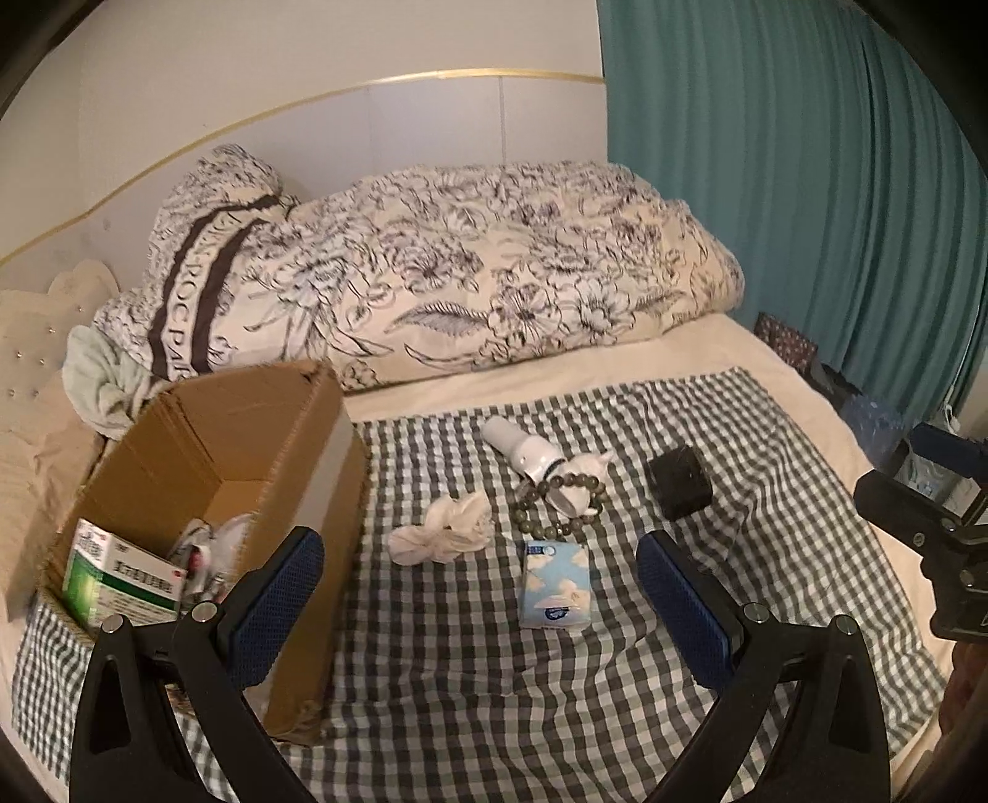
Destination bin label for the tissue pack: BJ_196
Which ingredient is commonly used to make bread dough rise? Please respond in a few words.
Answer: Yeast is commonly used.
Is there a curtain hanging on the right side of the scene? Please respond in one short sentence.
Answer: Yes, a teal curtain hangs on the right side.
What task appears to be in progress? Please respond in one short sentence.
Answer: Small household items on a bed appear to be being picked up and placed into an open box.
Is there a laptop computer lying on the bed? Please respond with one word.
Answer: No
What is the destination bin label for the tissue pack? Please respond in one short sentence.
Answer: The destination bin label for the tissue pack is BJ_196.
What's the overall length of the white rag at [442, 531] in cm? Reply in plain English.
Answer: That's around 9 cm.
